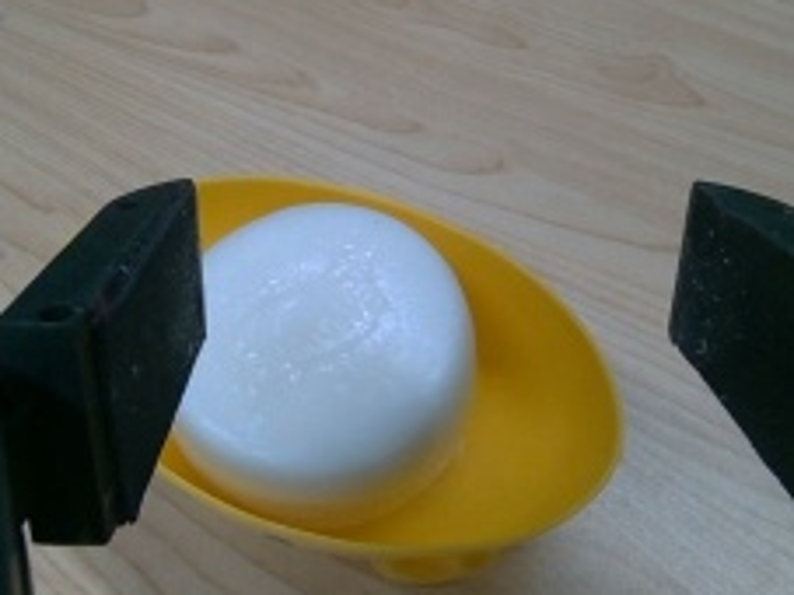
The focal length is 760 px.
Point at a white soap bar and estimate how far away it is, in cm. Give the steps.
Location: (334, 376)
Edge pixels: (305, 519), (357, 208)
Apparent size = √((357 − 305)² + (519 − 208)²) = 315 px
True size ≈ 6.4 cm
Depth = focal length × true size / apparent size = 760 × 6.4 / 315 = 15.4 cm
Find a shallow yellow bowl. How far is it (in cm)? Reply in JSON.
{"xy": [529, 470], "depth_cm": 15.2}
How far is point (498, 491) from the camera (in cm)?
15.2
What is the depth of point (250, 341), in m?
0.150
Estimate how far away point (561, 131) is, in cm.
26.2
